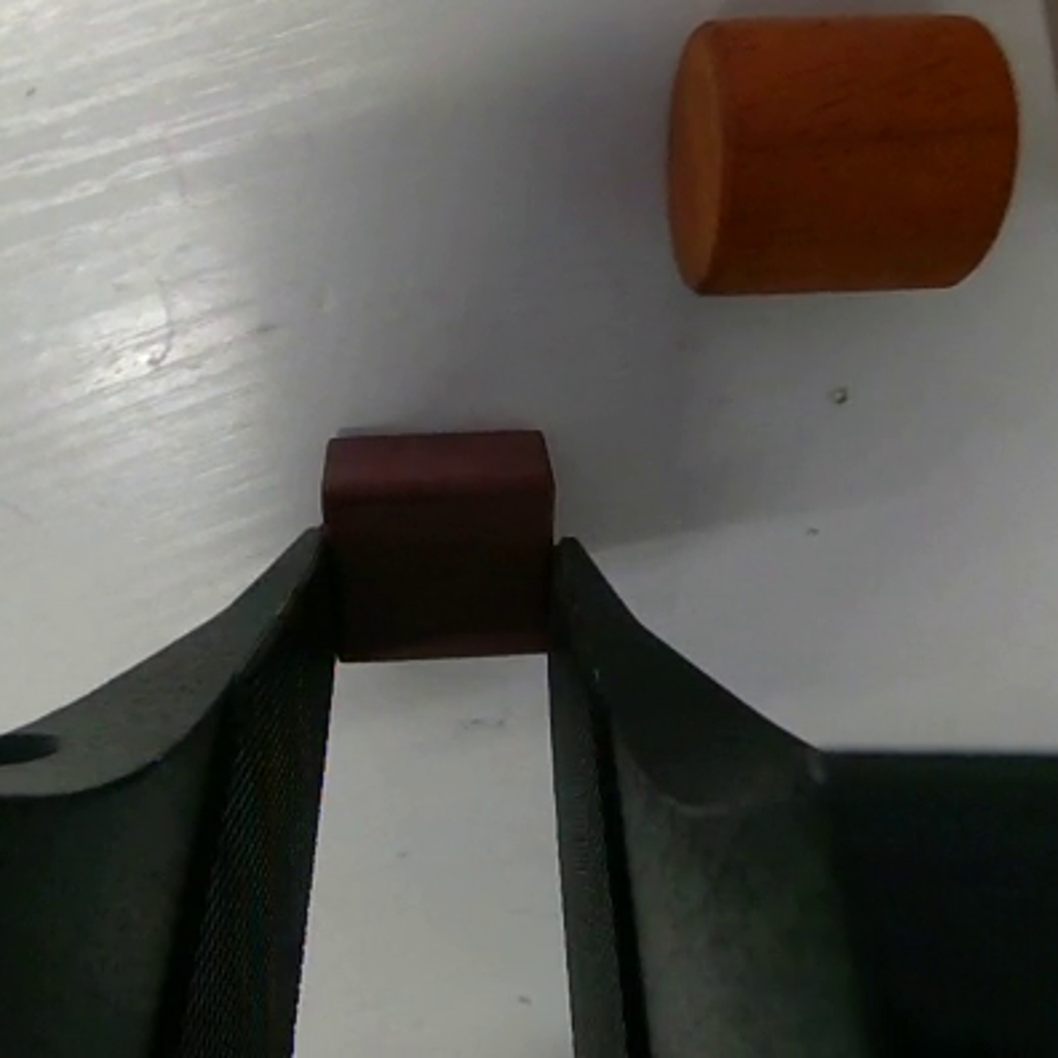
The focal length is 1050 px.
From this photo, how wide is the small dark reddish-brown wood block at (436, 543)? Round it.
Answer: Approx. 3 centimetres
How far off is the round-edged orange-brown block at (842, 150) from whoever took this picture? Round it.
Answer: Approx. 10 centimetres
